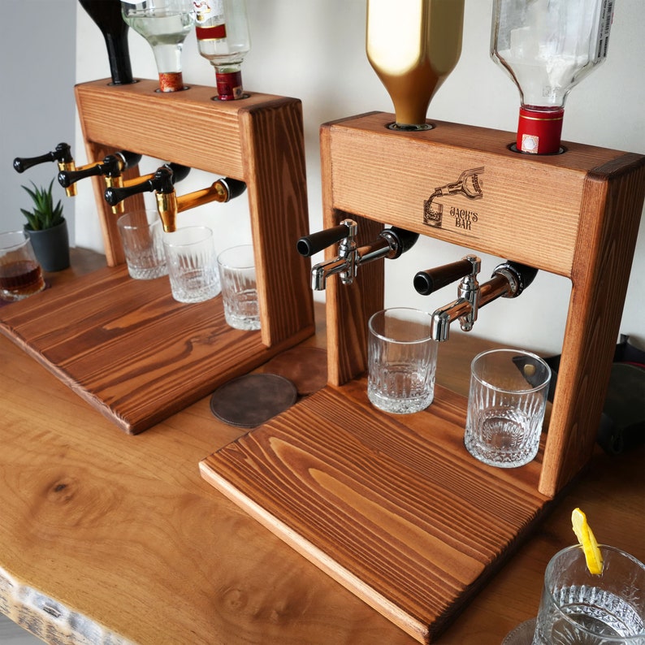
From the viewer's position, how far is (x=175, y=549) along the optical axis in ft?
2.06

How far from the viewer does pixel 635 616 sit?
51 centimetres

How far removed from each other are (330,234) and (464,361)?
0.37 meters

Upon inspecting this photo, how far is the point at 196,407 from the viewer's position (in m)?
0.85

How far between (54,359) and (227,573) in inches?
18.7

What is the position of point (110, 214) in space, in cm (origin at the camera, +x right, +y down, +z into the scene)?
(-38, -19, 117)

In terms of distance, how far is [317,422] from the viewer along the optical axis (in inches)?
30.4

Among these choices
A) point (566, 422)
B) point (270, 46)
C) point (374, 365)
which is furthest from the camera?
point (270, 46)

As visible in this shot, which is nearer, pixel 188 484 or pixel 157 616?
pixel 157 616

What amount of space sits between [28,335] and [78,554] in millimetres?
467

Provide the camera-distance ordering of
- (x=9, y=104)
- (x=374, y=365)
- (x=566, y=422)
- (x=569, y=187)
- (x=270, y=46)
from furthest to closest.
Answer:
(x=9, y=104), (x=270, y=46), (x=374, y=365), (x=566, y=422), (x=569, y=187)

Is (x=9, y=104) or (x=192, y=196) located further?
(x=9, y=104)

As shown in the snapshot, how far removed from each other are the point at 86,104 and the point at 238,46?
0.30 meters

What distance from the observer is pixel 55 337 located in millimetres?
982

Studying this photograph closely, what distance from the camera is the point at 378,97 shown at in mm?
890

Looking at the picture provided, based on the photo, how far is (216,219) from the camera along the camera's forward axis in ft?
3.90

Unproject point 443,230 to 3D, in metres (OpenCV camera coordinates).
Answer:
(0.11, -0.09, 0.62)

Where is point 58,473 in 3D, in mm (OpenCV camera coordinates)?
(-296, 169, 732)

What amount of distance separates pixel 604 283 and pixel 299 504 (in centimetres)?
36

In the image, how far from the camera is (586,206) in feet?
1.67

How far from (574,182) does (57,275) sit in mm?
980

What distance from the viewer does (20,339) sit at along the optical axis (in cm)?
98
